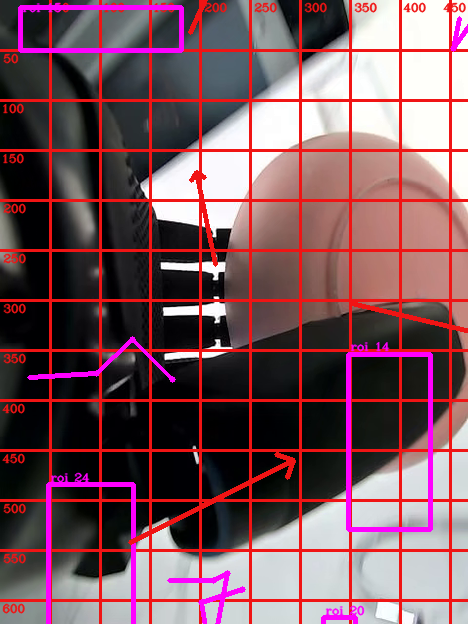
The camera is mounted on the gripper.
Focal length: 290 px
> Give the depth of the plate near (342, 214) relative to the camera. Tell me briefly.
Depth: 97mm.
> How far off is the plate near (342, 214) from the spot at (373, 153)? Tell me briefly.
My estimate is 34mm.
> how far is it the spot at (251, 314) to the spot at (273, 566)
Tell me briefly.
My estimate is 628mm.
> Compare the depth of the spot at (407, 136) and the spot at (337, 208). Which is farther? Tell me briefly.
That would be the spot at (407, 136).
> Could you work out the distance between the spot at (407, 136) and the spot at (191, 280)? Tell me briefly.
My estimate is 695mm.
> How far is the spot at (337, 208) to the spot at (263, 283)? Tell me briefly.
Best guess: 35mm.
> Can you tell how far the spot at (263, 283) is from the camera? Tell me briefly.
It's 99mm away.
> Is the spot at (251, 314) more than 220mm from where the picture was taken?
Nope
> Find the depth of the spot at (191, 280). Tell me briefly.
Maybe 125mm.
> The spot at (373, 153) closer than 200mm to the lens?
Yep
